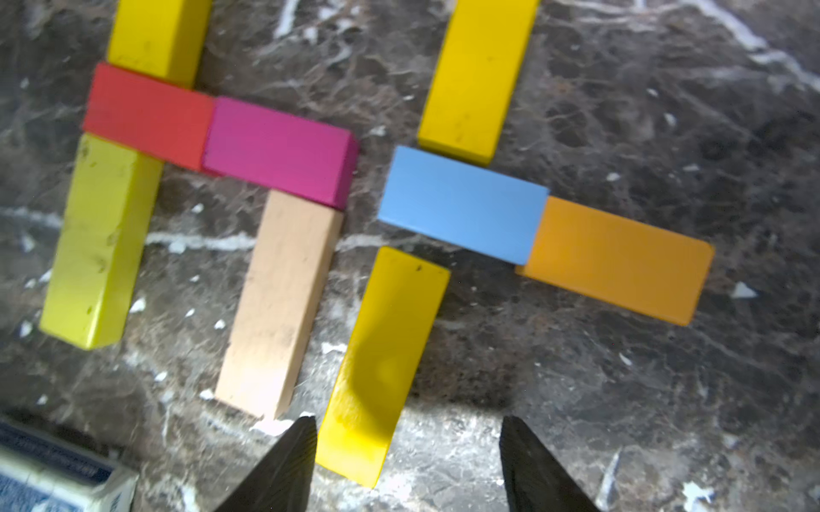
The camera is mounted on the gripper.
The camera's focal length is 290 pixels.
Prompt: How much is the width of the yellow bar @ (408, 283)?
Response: 2.9 centimeters

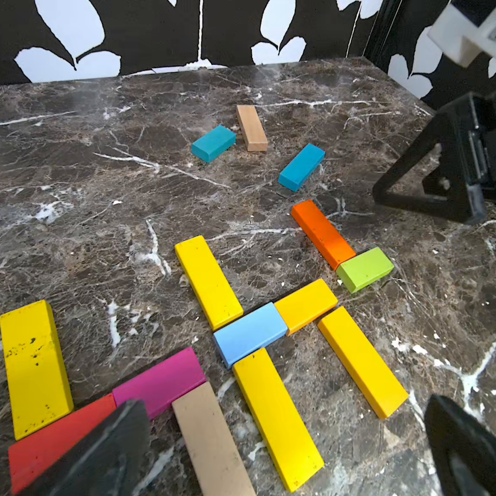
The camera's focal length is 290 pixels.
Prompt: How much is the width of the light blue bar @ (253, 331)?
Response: 3.0 centimeters

